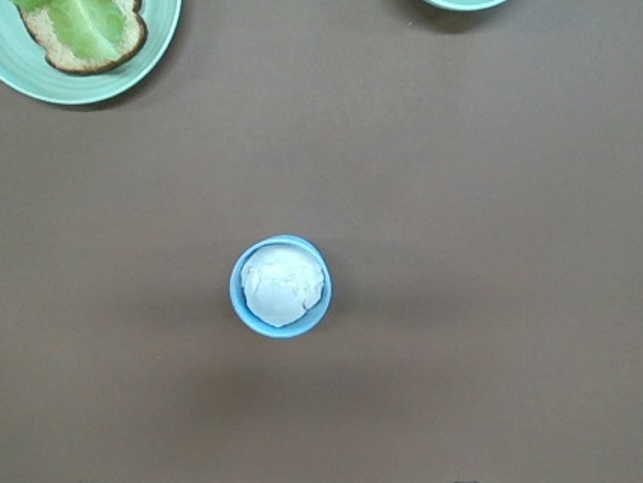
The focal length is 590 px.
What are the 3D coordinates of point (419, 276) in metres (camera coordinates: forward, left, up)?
(0.555, -0.093, -0.033)

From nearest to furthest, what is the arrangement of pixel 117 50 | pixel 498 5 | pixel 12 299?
pixel 117 50, pixel 498 5, pixel 12 299

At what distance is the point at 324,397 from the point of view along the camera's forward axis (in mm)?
570

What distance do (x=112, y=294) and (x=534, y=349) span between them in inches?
16.15

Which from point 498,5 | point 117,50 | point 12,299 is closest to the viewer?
point 117,50

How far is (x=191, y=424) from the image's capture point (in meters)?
0.57

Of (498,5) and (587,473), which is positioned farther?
(587,473)

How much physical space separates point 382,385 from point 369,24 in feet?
1.10

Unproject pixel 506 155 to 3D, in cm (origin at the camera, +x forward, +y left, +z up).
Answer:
(54.0, -16.8, 7.8)

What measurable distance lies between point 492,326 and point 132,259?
13.75 inches

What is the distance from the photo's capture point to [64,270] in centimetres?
55.5

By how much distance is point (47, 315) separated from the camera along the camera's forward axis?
22.08 inches

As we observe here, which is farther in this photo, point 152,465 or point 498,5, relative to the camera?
point 152,465

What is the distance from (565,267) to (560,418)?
6.01 inches

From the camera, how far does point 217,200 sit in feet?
1.79

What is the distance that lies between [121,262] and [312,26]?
0.913ft

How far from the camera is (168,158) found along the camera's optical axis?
0.54m

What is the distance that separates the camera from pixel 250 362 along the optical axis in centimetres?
56.6

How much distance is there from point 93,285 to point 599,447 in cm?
52.5

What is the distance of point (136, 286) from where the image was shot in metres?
0.56

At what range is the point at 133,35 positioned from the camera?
51.2 centimetres

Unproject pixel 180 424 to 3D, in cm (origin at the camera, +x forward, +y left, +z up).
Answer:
(57.4, 14.1, -18.3)

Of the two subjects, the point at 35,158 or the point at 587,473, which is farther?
the point at 587,473
